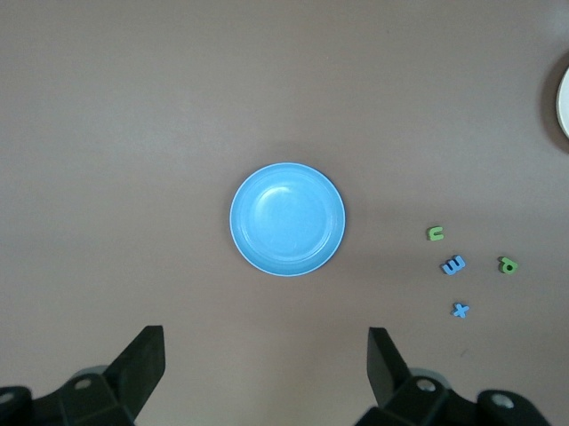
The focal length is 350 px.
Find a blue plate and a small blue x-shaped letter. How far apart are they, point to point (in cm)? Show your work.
Blue plate: at (287, 216), depth ≈ 61.7 cm
Small blue x-shaped letter: at (460, 310), depth ≈ 63.6 cm
Offset in the image plane ≈ 36.6 cm
Depth offset = 63.6 - 61.7 = 1.9 cm
Straight-line distance = sqrt(offset in the image plane^2 + depth offset^2) = sqrt(36.6^2 + 1.9^2) = 36.6 cm
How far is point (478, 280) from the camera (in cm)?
63.4
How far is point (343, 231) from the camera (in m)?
0.59
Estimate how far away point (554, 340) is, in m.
0.65
